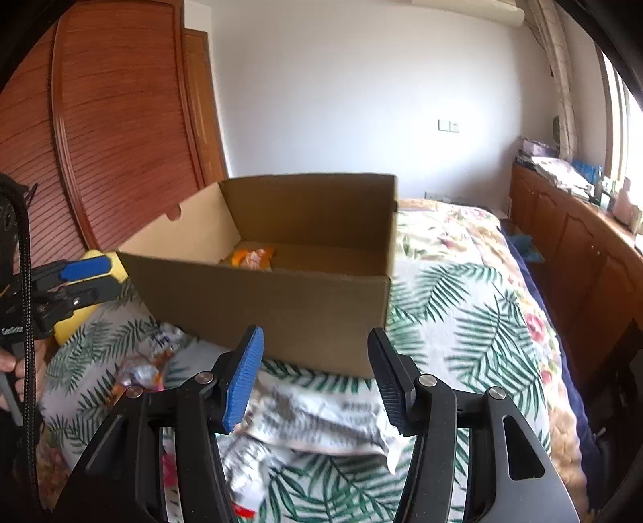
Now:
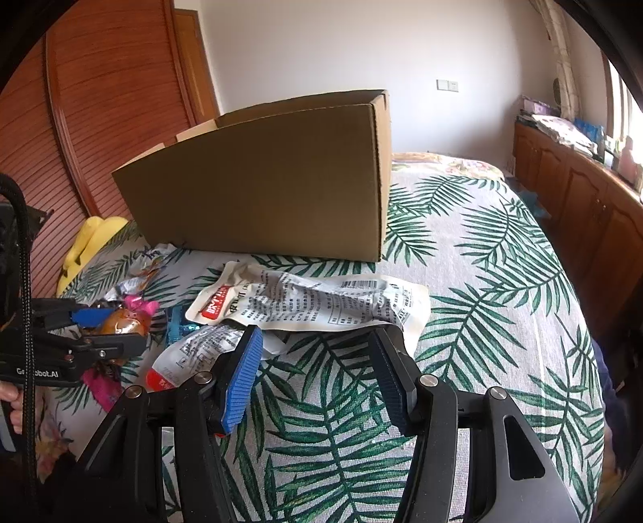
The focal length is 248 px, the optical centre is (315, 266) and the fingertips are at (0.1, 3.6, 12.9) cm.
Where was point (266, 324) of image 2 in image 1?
[279, 440]
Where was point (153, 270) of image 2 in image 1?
[165, 359]
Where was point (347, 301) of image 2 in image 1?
[346, 429]
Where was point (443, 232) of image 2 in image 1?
[435, 343]
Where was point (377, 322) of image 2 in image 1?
[369, 446]
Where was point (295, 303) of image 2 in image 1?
[303, 424]
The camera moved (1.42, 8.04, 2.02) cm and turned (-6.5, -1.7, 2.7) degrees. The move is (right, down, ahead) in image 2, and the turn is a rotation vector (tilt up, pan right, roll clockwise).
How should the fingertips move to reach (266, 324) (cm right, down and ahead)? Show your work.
Same point in image 1: (279, 440)
Lens distortion: too large to triangulate
Estimated depth ≈ 15.0 cm
Right of the camera ≈ -3.1 cm
Down from the camera ≈ 3.6 cm
From the fingertips = (right, down, depth) − fingertips = (-3.1, 3.6, 15.0) − (0.1, 3.6, 12.9) = (-3.2, 0.0, 2.1) cm
If I closed now, would that point be between the fingertips? no
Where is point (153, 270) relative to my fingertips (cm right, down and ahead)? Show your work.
Same point in image 1: (165, 359)
Lens distortion: too large to triangulate
Estimated depth ≈ 21.7 cm
Right of the camera ≈ -16.8 cm
Down from the camera ≈ 0.3 cm
From the fingertips = (right, down, depth) − fingertips = (-16.8, 0.3, 21.7) − (0.1, 3.6, 12.9) = (-16.9, -3.3, 8.8) cm
If I closed now, would that point be between the fingertips? no
